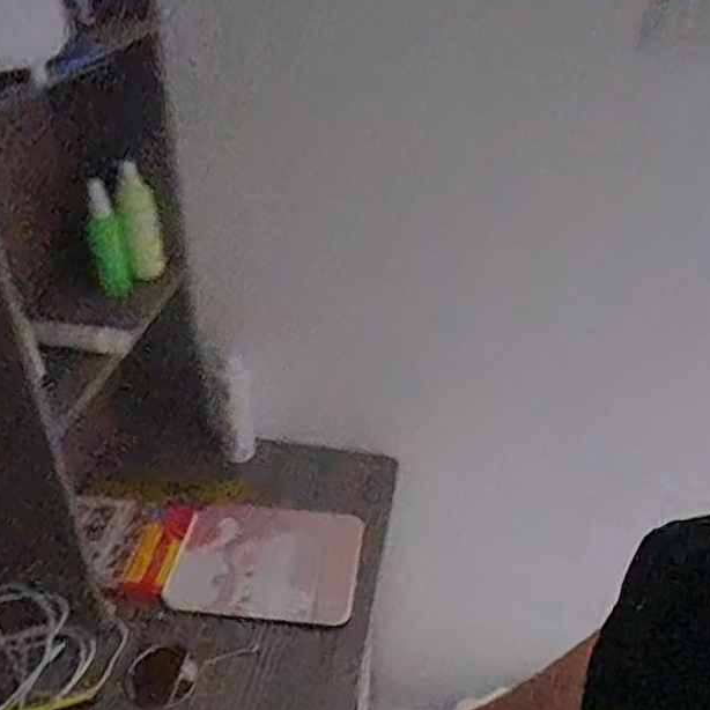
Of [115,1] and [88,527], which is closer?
[115,1]

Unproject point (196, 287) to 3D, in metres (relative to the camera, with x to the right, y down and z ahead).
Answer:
(-0.188, -0.080, 0.879)

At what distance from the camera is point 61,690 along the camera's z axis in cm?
70.1

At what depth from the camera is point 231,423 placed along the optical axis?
3.129 feet

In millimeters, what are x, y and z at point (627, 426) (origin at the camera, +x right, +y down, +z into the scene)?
(331, 87, 893)

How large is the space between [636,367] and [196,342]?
522 millimetres

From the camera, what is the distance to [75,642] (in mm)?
737

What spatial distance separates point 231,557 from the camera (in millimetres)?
830

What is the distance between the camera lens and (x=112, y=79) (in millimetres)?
695

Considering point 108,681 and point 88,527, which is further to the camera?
point 88,527

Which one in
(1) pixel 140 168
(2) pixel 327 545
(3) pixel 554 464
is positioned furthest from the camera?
(3) pixel 554 464

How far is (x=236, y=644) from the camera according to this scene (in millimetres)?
757

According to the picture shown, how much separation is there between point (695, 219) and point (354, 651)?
0.52 m

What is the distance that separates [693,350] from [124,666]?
26.26 inches

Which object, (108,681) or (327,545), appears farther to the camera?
(327,545)

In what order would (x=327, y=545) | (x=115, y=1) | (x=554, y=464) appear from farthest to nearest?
(x=554, y=464) > (x=327, y=545) > (x=115, y=1)

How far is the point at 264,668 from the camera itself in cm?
73.8

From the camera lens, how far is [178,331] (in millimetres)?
914

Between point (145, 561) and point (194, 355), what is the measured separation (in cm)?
25.6

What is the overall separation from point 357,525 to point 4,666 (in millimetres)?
382

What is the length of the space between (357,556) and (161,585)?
0.21m

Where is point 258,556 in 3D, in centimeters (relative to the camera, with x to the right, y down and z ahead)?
(-10.8, 22.6, 83.3)

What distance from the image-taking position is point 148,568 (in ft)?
2.63
